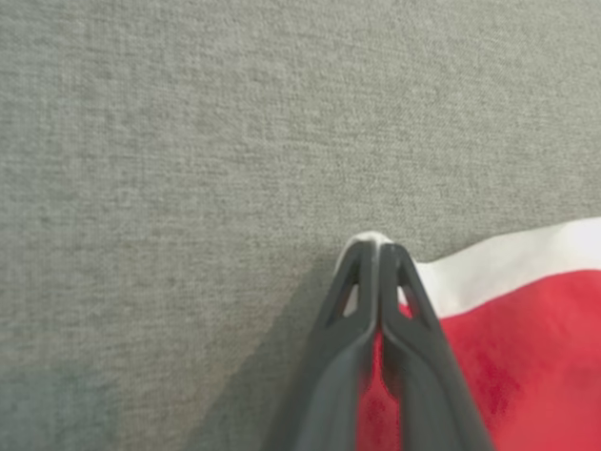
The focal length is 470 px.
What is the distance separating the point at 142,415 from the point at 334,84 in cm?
9.6

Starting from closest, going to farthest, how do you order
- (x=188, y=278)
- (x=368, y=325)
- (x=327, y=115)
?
(x=368, y=325) → (x=188, y=278) → (x=327, y=115)

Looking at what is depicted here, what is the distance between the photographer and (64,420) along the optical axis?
0.09m

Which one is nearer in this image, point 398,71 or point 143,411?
point 143,411

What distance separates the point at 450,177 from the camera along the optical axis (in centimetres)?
13.9

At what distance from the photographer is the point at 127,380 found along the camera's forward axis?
0.09 meters

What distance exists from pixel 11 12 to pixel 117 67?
2.3 centimetres

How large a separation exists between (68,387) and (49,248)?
0.087 ft

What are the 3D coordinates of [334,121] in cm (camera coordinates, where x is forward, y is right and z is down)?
(13.0, 1.0, -2.9)

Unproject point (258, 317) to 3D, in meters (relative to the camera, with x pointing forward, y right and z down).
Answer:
(0.106, -0.009, 0.021)

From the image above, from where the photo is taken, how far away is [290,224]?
0.12 meters

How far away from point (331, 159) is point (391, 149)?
2.1cm

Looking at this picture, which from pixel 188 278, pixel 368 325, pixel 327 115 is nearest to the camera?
pixel 368 325

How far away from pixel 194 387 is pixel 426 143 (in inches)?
3.70

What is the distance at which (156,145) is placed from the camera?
10.9 cm

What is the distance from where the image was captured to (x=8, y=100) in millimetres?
101

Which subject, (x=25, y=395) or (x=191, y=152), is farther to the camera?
(x=191, y=152)

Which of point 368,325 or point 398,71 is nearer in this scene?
point 368,325

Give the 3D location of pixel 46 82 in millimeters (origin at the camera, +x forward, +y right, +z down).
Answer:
(105, -53, -30)

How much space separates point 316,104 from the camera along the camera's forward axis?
12.9 centimetres

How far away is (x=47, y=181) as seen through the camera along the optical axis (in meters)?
0.10

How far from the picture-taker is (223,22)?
0.13 m

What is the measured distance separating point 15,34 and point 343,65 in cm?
8.0
